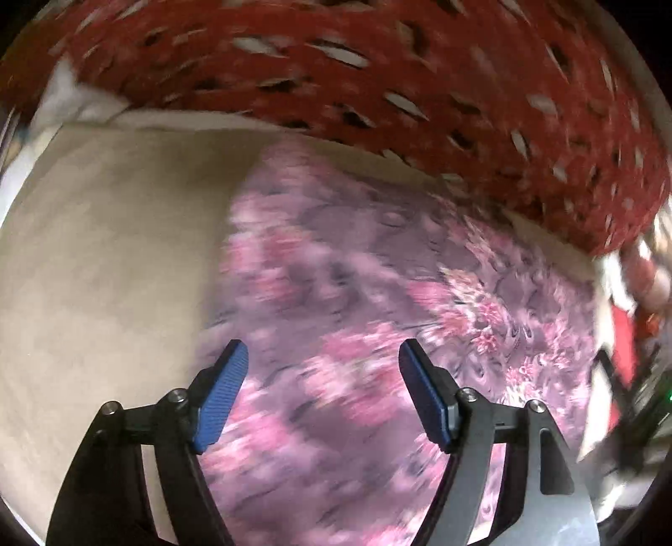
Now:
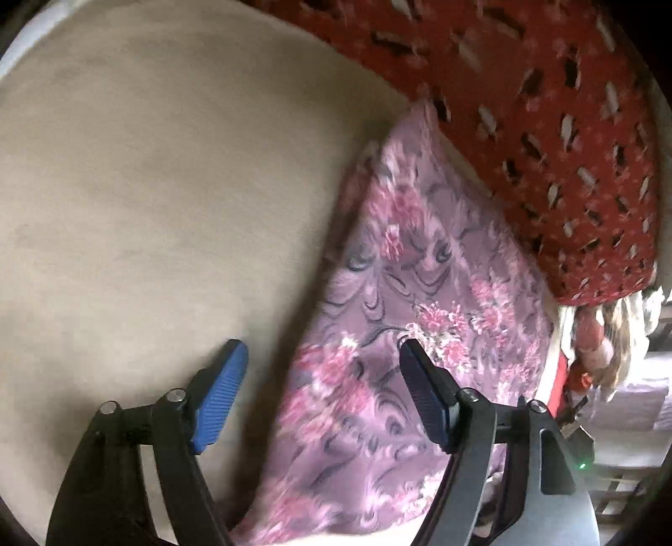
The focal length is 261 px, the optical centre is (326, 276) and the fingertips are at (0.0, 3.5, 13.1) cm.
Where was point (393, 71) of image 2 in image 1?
[297, 110]
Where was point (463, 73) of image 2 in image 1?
[350, 74]
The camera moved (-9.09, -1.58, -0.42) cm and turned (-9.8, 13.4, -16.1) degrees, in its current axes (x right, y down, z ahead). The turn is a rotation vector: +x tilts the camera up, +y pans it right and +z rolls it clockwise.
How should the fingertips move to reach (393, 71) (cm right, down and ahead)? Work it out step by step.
Match in image 1: (297, 110)
Lens distortion: too large to triangulate
Estimated depth ≈ 19.1 cm
Right of the camera ≈ 6.6 cm
Down from the camera ≈ -20.1 cm
From the fingertips = (right, down, depth) - fingertips = (6.6, -20.1, 19.1) - (0.0, 3.5, 13.1) = (6.6, -23.6, 6.0) cm
Between the fingers? no
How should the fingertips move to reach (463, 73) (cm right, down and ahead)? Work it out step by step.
Match in image 1: (350, 74)
Lens distortion: too large to triangulate
Estimated depth ≈ 16.0 cm
Right of the camera ≈ 12.7 cm
Down from the camera ≈ -18.8 cm
From the fingertips = (right, down, depth) - fingertips = (12.7, -18.8, 16.0) - (0.0, 3.5, 13.1) = (12.7, -22.3, 2.9) cm
Between the fingers? no
